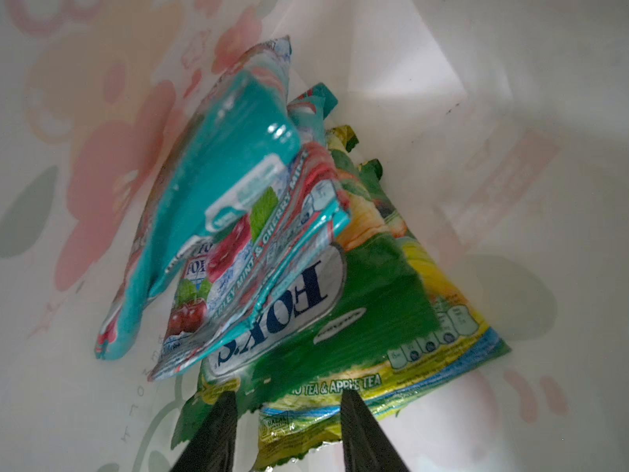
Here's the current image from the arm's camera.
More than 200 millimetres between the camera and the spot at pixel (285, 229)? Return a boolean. False
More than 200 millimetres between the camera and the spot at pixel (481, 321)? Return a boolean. False
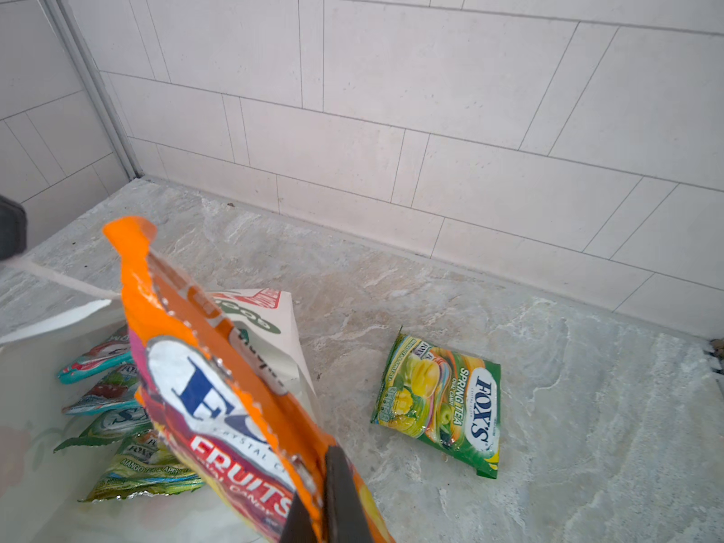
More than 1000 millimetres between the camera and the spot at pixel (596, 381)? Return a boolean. False
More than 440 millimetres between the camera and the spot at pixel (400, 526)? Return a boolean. False
